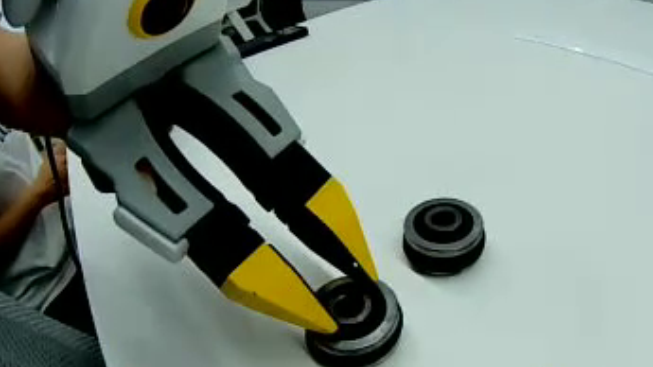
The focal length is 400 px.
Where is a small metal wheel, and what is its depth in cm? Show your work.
Pixel: (443, 227)
Endpoints: (404, 236), (483, 236)
Span in the image = 483 − 404 = 79 px
Physical span ≈ 4.0 cm
Distance = focal length × physical span ÷ span in the image = 400 × 4.0 ÷ 79 = 20.3 cm
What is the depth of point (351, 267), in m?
0.167
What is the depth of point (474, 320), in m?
0.170
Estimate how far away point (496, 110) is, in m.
0.326
